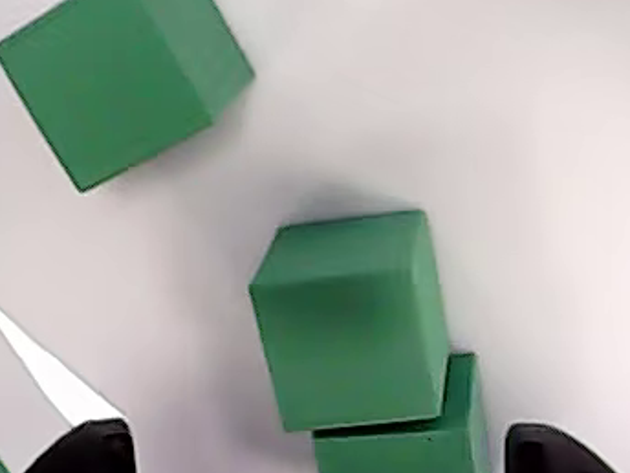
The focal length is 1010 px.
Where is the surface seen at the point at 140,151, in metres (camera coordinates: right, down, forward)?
(-0.021, -0.010, 0.118)

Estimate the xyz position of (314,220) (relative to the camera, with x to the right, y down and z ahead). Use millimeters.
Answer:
(0, -2, 137)

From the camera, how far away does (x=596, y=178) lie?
127 millimetres

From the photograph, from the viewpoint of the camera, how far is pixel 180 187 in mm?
139

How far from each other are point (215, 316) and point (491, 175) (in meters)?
0.045

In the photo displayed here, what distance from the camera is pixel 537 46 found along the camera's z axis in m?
0.121

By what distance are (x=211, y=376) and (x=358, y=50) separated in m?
0.055

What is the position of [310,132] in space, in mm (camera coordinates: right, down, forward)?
(-1, -14, 133)

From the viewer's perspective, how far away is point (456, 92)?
12.6cm

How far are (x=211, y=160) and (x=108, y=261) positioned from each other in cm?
2.3

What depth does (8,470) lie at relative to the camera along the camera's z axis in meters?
0.165

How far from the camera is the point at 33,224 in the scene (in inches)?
5.74

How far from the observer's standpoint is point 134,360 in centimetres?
15.2

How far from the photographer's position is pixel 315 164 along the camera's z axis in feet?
0.440

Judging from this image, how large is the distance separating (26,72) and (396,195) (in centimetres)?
5.1

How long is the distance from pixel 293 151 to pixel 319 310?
23 millimetres

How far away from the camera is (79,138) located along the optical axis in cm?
11.8
